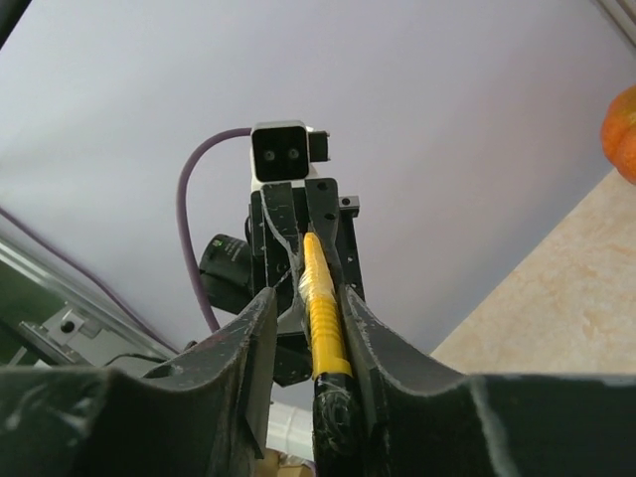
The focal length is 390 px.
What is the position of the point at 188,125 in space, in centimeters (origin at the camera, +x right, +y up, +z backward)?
(-23.0, 20.6, -68.9)

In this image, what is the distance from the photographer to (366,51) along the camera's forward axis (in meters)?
0.67

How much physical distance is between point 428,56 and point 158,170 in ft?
1.72

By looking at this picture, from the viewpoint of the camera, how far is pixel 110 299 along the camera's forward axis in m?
0.79

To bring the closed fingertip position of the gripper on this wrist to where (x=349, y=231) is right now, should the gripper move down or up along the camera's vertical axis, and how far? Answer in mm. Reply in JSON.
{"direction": "up", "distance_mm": 28}

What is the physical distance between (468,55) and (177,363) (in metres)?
0.75

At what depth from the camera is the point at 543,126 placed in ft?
2.37

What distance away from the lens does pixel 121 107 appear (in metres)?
0.68

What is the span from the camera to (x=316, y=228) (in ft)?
0.77

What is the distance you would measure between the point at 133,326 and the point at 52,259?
0.664 feet

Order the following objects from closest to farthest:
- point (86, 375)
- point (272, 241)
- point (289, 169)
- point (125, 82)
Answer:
point (86, 375)
point (272, 241)
point (289, 169)
point (125, 82)

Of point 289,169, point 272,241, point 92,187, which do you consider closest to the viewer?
point 272,241

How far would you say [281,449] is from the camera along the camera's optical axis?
0.52 metres

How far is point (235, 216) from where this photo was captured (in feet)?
2.45

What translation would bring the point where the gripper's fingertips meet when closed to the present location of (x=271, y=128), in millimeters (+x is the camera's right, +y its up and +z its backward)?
(-30, 103, -136)

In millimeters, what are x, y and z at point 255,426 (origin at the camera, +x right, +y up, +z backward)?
(-14, -43, -90)

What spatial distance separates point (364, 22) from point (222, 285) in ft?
1.78

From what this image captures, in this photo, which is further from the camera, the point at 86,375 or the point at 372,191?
the point at 372,191

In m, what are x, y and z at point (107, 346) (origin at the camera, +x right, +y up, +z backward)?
(-0.434, -0.216, -0.798)

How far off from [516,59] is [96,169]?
2.557ft

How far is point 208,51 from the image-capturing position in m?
0.66

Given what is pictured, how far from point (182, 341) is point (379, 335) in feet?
2.64

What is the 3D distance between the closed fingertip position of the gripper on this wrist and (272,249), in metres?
0.11

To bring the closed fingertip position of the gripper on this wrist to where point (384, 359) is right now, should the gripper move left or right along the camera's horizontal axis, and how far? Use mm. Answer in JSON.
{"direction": "right", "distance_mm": 18}

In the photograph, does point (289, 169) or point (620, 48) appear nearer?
point (289, 169)

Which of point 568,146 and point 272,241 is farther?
point 568,146

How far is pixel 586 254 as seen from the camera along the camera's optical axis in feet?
2.05
